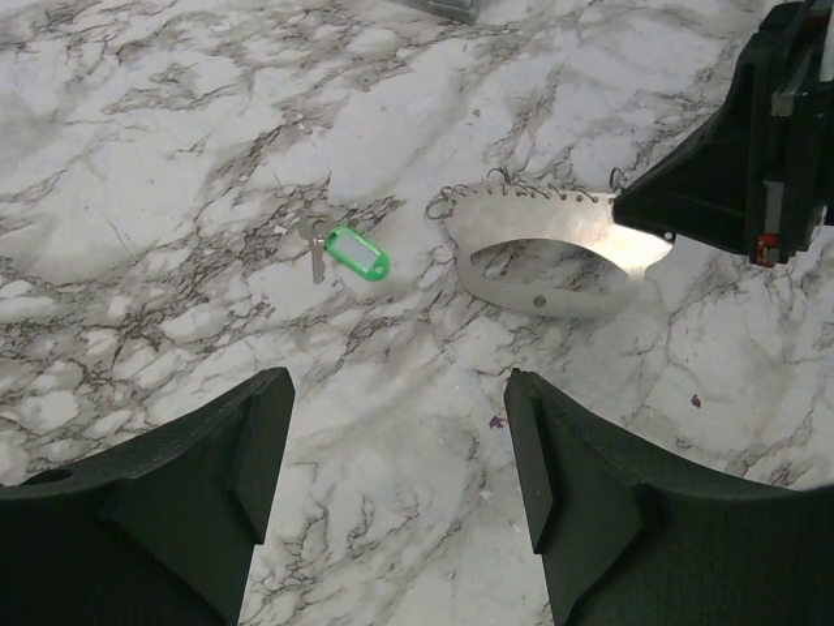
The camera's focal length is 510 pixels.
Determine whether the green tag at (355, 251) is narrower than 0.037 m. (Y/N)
Y
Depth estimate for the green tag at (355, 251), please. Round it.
The picture puts the green tag at (355, 251) at a depth of 0.35 m.
